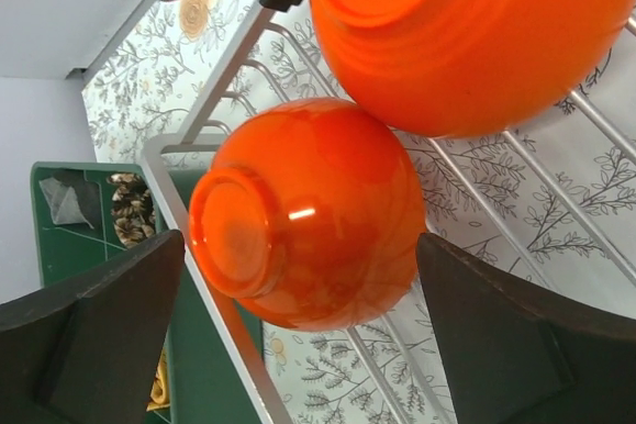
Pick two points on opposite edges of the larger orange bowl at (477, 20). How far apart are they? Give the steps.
Actual size ≈ 9.2 cm
Edges: (315, 29), (622, 29)
Size in pixels = 622 − 315 = 307 px
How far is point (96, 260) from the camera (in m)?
0.418
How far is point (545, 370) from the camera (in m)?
0.070
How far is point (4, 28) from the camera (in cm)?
39.6
